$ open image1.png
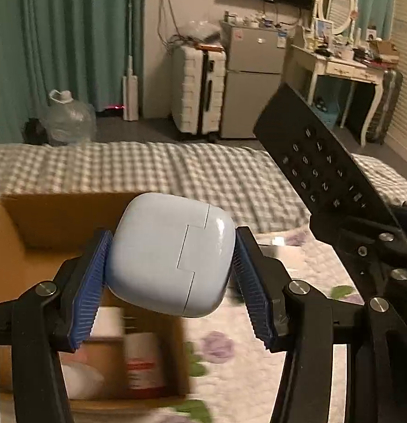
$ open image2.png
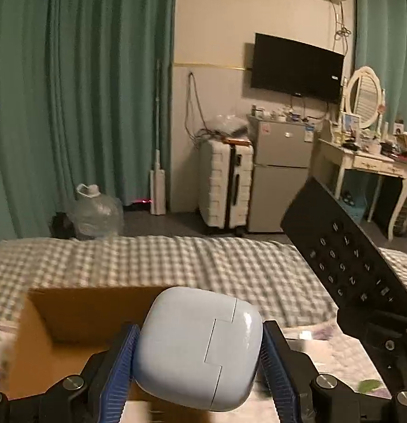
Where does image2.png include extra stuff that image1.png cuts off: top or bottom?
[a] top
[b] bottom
a
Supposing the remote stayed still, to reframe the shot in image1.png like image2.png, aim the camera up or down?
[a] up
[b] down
a
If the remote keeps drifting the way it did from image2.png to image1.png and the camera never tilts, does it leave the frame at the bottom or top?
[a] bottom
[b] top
b
